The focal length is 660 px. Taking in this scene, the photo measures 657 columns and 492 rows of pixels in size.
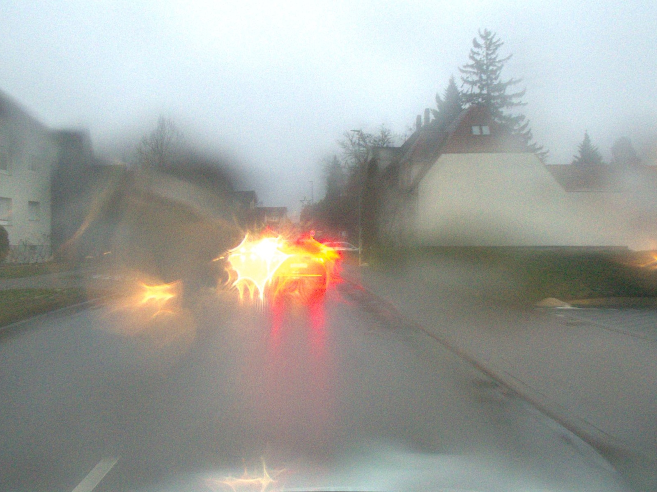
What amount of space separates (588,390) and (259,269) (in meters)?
13.8

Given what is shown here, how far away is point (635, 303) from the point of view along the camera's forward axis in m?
14.7

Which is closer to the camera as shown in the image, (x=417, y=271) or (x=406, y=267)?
(x=417, y=271)

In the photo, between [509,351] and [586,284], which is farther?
[586,284]

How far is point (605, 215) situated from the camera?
4209 cm

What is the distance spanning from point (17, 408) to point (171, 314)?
319 inches

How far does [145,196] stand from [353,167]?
56.5ft

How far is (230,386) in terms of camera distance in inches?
287

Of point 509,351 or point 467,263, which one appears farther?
point 467,263

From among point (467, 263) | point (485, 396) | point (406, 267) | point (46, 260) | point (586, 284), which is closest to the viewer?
point (485, 396)

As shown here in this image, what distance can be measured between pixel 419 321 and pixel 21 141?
3316 centimetres

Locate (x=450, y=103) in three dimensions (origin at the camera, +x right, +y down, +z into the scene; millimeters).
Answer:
(13209, -14663, 71559)

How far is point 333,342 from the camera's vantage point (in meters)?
10.7

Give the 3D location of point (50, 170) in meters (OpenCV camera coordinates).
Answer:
(-17.94, -4.66, 42.89)

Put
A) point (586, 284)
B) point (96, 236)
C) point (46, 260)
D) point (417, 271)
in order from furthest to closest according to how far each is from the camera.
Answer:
1. point (96, 236)
2. point (46, 260)
3. point (417, 271)
4. point (586, 284)

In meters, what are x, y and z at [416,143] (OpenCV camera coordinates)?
(6.04, -6.66, 45.14)

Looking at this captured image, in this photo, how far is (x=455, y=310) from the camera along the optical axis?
1448cm

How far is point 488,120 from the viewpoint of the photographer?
43.9 m

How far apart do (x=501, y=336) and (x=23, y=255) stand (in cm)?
3537

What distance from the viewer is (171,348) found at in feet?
32.0

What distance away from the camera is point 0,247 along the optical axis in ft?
109

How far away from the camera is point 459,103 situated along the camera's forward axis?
71301mm

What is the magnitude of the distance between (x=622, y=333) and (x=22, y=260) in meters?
37.0
